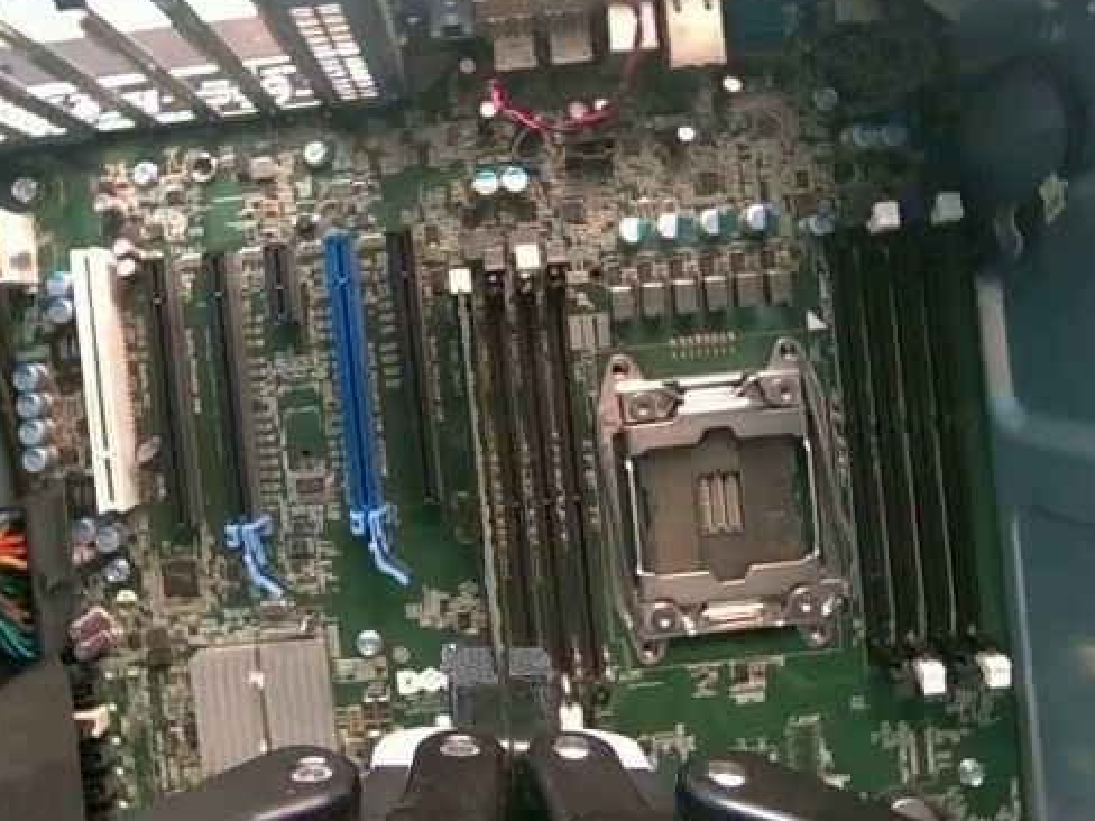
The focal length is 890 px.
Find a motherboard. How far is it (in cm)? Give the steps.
Position in the image: (429, 404)
Edges: (74, 527), (982, 407)
Apparent size = √((982 - 74)² + (527 - 407)²) = 916 px
Real size ≈ 30.7 cm
Distance from the camera = focal length × real size / apparent size = 890 × 30.7 / 916 = 29.8 cm
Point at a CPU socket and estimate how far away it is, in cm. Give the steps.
Position in the image: (719, 539)
Edges: (707, 375), (734, 632)
Apparent size = √((734 - 707)² + (632 - 375)²) = 258 px
Real size ≈ 8.5 cm
Distance from the camera = focal length × real size / apparent size = 890 × 8.5 / 258 = 29.3 cm
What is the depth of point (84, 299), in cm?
28.7
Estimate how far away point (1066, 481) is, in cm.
25.9
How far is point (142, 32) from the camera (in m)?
0.211
